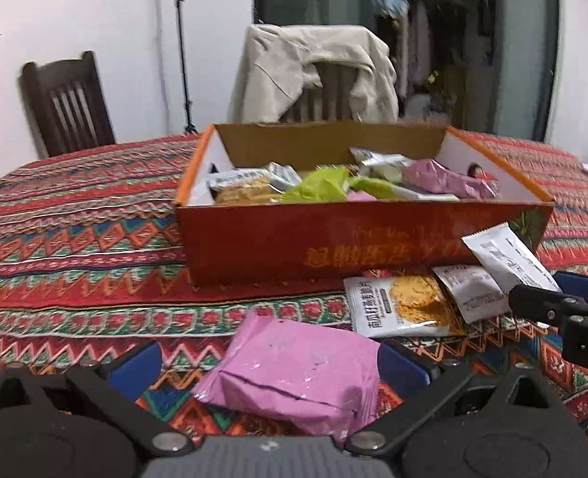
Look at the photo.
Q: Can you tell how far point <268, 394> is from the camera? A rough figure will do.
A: 156 mm
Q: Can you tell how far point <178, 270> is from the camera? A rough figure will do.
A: 269 mm
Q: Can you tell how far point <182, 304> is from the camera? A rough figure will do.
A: 237 mm
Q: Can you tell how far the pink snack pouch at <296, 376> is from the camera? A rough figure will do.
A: 166 mm
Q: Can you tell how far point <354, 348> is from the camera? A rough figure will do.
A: 182 mm
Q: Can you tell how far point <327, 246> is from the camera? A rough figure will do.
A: 241 mm
